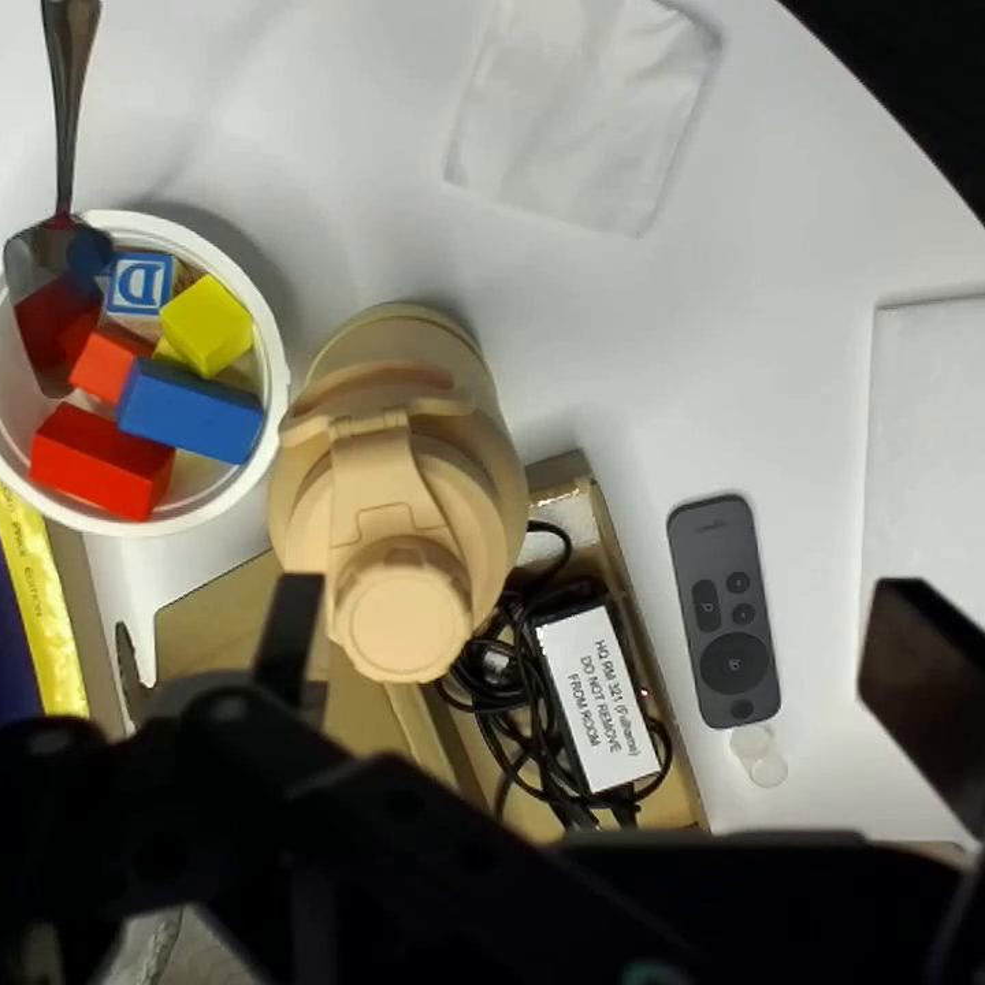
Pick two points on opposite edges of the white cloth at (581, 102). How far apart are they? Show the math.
Actual size ~ 10.5 cm
Edge pixels: (471, 65), (683, 138)
Size in the image = sqrt((683 - 471)**2 + (138 - 65)**2) = 224 px
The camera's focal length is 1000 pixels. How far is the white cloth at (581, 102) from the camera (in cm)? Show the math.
Depth = focal length * actual size / size in the image = 1000 * 10.5 / 224 = 46.9 cm
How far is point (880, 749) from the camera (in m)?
0.595
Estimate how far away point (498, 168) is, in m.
0.485
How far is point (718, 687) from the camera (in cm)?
57.5
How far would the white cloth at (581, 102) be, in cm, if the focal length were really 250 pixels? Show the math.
Depth = focal length * actual size / size in the image = 250 * 10.5 / 224 = 11.7 cm
